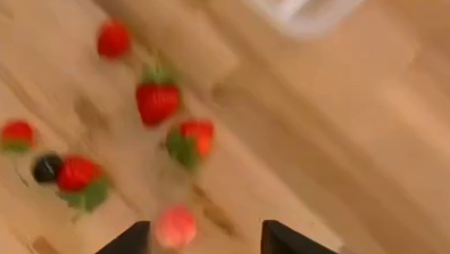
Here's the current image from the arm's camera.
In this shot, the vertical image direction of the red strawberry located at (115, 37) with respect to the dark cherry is up.
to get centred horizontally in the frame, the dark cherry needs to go right.
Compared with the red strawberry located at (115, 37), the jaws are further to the right in the image.
